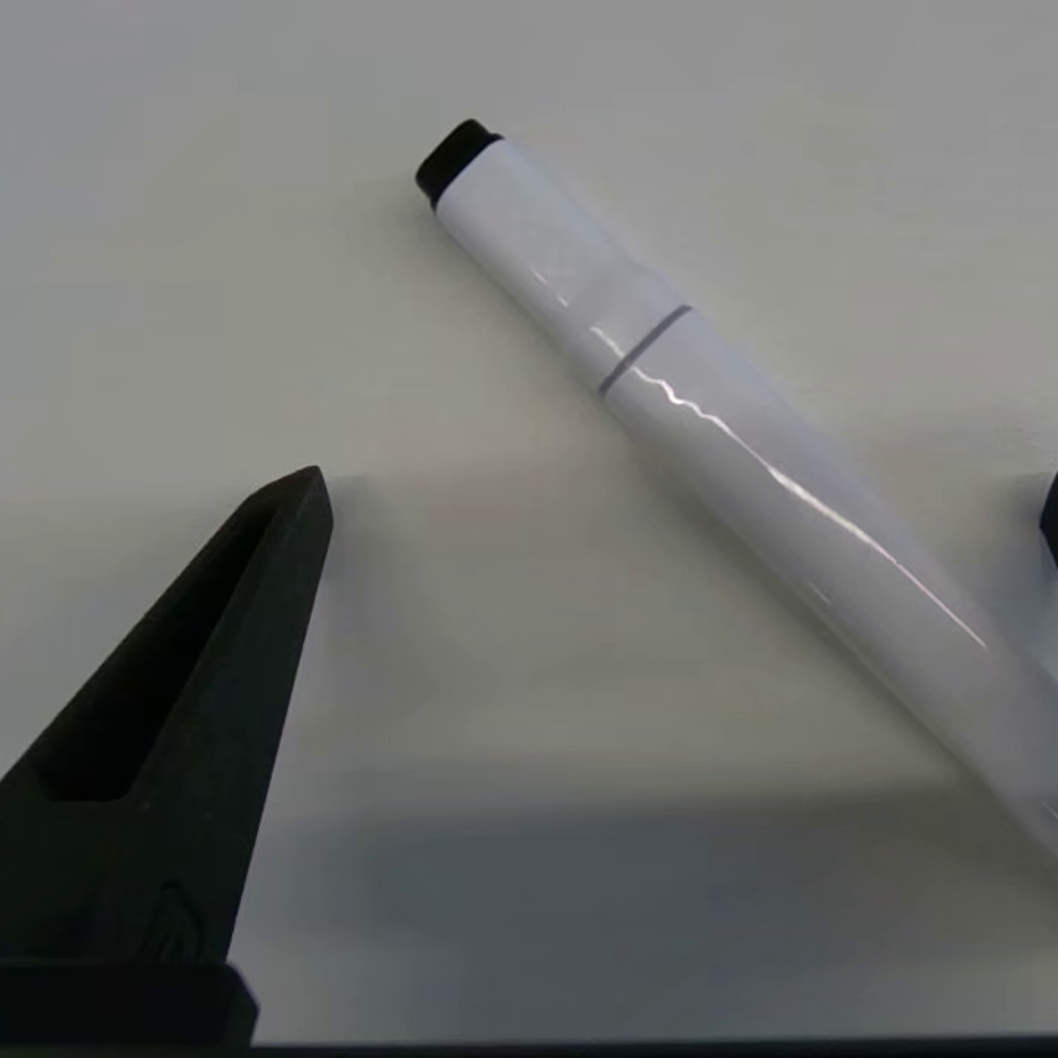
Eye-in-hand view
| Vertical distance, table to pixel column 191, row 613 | 43 millimeters |
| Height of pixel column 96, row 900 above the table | 71 millimeters |
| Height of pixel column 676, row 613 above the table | 0 millimeters |
